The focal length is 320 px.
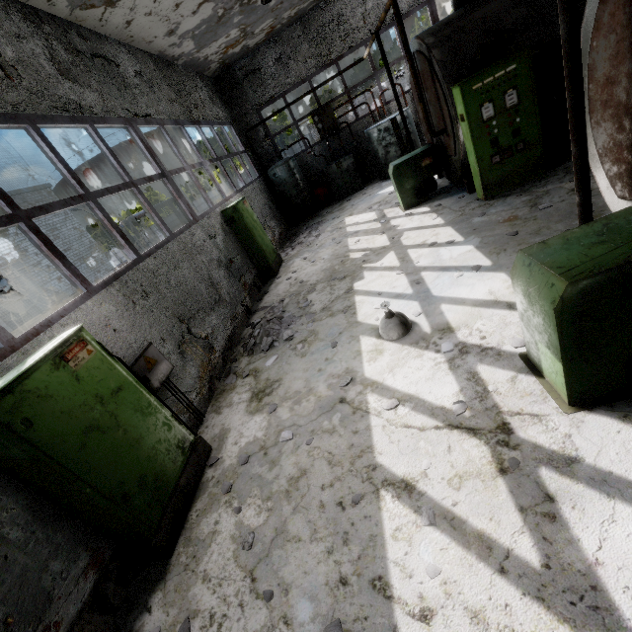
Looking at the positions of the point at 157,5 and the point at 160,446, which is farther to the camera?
the point at 157,5

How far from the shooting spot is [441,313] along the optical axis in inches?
189

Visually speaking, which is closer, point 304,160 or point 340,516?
point 340,516

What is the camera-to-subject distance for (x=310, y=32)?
12852 millimetres

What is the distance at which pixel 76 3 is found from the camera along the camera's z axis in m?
5.94

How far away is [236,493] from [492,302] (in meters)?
4.23

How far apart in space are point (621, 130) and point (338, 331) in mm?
4254

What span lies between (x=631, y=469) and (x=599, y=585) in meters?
0.86

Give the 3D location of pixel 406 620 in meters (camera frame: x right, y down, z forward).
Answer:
(0.64, 2.16, 2.24)

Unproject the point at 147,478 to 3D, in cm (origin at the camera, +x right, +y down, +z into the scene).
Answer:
(-196, 189, 367)

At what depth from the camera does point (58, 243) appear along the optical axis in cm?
3022

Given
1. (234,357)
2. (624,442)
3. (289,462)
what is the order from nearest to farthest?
(624,442)
(289,462)
(234,357)

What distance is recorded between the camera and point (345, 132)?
14.6 m

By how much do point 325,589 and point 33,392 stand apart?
124 inches

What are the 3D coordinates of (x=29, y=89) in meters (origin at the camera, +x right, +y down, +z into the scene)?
(-4.33, -3.42, 4.77)

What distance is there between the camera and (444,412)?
3422 mm

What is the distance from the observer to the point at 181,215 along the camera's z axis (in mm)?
49719

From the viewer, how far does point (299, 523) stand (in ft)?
10.4

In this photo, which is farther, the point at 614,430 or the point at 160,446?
the point at 160,446

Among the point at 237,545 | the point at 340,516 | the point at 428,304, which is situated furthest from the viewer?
the point at 428,304

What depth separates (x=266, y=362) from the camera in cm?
605

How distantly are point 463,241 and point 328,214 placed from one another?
8.57 metres

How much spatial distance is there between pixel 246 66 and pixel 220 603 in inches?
676
